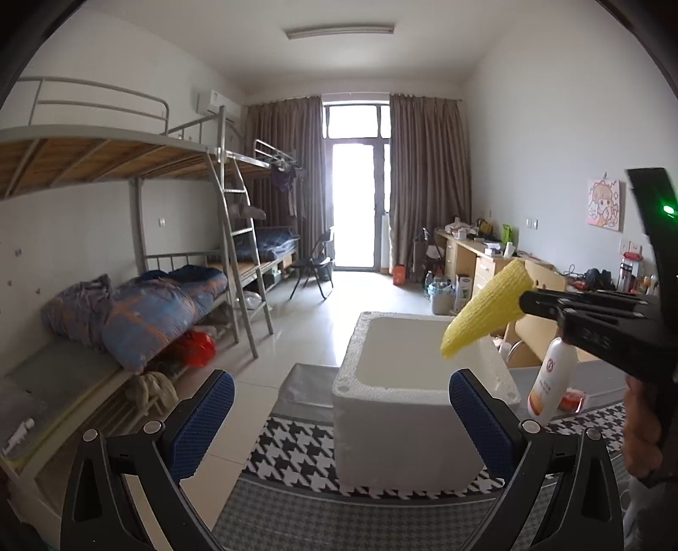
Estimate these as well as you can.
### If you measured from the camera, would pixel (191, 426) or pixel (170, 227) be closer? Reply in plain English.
That's pixel (191, 426).

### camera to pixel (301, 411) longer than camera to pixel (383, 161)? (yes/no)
No.

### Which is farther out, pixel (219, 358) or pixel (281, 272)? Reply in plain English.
Looks like pixel (281, 272).

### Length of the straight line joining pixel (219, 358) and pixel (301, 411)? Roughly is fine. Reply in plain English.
Roughly 1.6 m.

